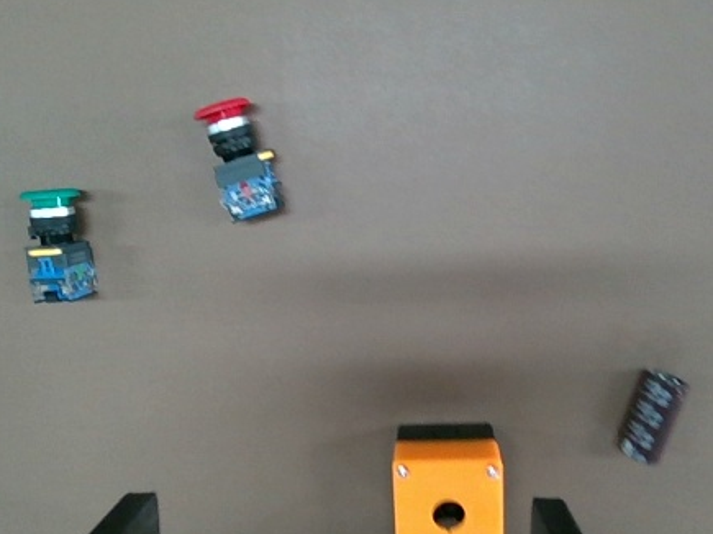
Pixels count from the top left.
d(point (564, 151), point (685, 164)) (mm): 83
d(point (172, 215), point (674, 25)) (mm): 366
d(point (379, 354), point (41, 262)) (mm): 242
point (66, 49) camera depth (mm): 452
